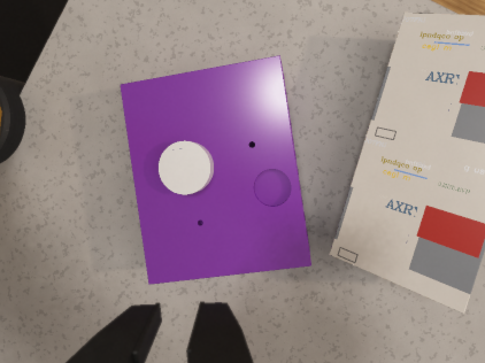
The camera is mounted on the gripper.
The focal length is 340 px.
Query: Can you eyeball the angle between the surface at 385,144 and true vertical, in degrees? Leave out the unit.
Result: 65
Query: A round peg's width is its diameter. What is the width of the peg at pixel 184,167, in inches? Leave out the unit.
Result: 1.5
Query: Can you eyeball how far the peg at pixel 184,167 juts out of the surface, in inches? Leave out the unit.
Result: 0.4
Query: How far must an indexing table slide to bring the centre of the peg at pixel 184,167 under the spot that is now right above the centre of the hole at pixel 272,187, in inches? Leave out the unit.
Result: 2.5
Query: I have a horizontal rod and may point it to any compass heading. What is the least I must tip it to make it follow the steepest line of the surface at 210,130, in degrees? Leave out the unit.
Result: 0
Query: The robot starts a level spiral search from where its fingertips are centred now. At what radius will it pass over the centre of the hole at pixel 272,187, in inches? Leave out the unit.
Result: 0.9
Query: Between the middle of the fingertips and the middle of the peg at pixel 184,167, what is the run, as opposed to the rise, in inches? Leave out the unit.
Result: 2.4
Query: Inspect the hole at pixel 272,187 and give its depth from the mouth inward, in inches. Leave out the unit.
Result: 0.2
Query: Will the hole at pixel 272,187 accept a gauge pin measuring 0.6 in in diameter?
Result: Yes
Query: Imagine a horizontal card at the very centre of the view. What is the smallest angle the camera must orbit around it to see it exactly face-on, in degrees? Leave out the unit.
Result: 10
